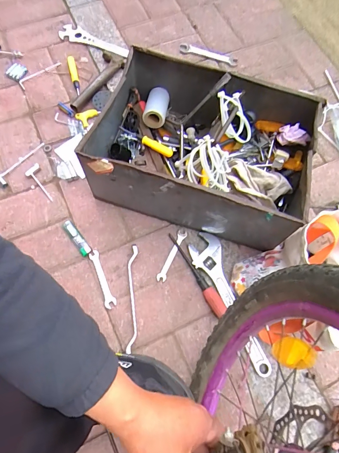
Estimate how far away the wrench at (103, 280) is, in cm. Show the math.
Opposite edges: (92, 250), (112, 308)
True size parallel to the image plane: about 12.4 cm
Size in the image = sqrt((112 - 92)^2 + (308 - 250)^2) = 61 px
Focal length: about 300 px
Depth = focal length * true size / size in the image = 300 * 12.4 / 61 = 61.0 cm
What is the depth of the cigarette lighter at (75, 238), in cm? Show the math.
Opposite edges: (64, 221), (88, 255)
True size parallel to the image plane: about 8.6 cm
Size in the image = sqrt((88 - 64)^2 + (255 - 221)^2) = 42 px
Depth = focal length * true size / size in the image = 300 * 8.6 / 42 = 61.4 cm
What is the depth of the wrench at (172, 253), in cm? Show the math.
Opposite edges: (184, 230), (159, 281)
True size parallel to the image plane: about 12.1 cm
Size in the image = sqrt((184 - 159)^2 + (281 - 230)^2) = 57 px
Depth = focal length * true size / size in the image = 300 * 12.1 / 57 = 63.7 cm
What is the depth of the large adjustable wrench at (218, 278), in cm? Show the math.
Opposite edges: (199, 232), (258, 375)
True size parallel to the image plane: about 30.3 cm
Size in the image = sqrt((258 - 199)^2 + (375 - 232)^2) = 155 px
Depth = focal length * true size / size in the image = 300 * 30.3 / 155 = 58.6 cm
